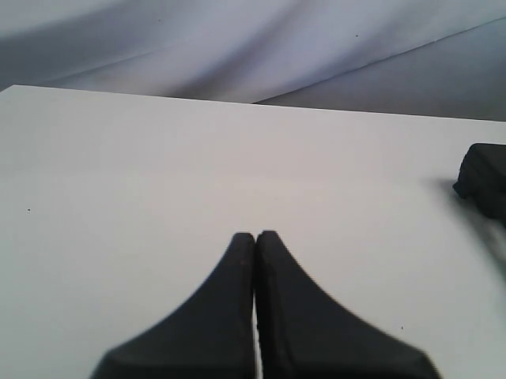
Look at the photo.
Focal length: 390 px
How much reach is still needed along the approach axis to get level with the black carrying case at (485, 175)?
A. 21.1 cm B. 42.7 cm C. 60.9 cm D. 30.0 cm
D
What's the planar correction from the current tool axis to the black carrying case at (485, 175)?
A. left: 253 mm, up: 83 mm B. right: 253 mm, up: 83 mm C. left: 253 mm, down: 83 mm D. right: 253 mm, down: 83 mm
D
